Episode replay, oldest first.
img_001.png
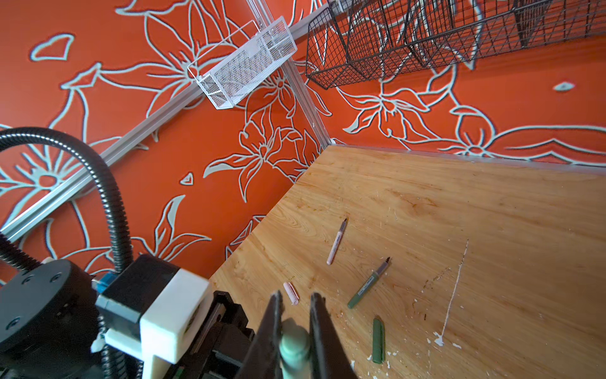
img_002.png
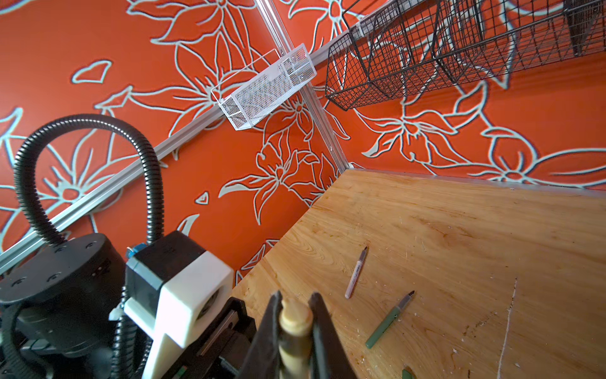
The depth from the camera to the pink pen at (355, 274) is 0.465 m.
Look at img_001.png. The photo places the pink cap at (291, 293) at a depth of 0.483 m.
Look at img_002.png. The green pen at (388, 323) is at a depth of 0.362 m.
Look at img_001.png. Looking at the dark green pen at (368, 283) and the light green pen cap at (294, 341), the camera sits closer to the light green pen cap.
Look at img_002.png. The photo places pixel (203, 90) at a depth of 0.605 m.
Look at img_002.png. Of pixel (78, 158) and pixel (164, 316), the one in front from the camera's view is pixel (164, 316).
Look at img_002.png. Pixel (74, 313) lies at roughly 0.138 m from the camera.
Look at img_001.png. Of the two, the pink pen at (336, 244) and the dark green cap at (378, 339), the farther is the pink pen.
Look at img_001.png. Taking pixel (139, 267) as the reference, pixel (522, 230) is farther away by 0.233 m.
